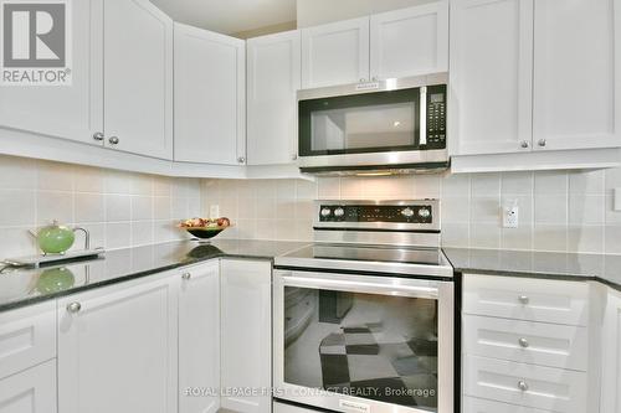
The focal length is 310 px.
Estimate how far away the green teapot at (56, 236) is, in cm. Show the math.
Opposite edges: (30, 233), (76, 233)
Physical span ≈ 19.6 cm
Span in the image = 76 − 30 = 46 px
Distance = focal length × physical span / span in the image = 310 × 19.6 / 46 = 132.1 cm
